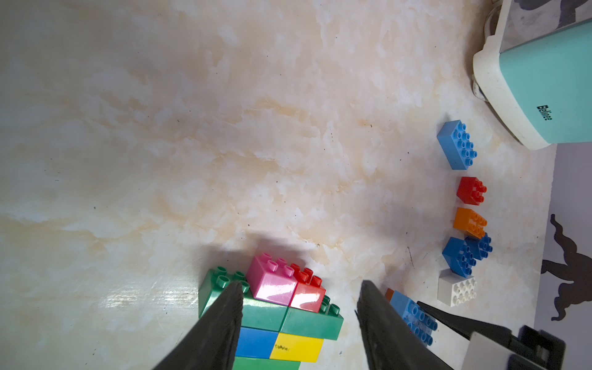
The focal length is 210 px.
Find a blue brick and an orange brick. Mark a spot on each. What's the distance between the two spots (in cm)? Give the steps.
Blue brick: at (453, 135), depth ≈ 28.5 cm
Orange brick: at (469, 222), depth ≈ 31.3 cm
Difference across the image ≈ 12.7 cm
Depth difference = 31.3 − 28.5 = 2.8 cm
Distance = √(difference across the image² + depth difference²) = √(12.7² + 2.8²) = 13.0 cm
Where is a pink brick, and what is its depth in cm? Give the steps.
Pixel: (272, 281)
Opposite edges: (247, 271), (295, 287)
Size in the image = √((295 − 247)² + (287 − 271)²) = 51 px
Real size ≈ 4.2 cm
Distance = focal length × real size / size in the image = 210 × 4.2 / 51 = 17.3 cm
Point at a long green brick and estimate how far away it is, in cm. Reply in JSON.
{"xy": [264, 315], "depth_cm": 15.5}
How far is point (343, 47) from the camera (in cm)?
21.7
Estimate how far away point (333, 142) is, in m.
0.216
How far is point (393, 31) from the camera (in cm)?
25.0
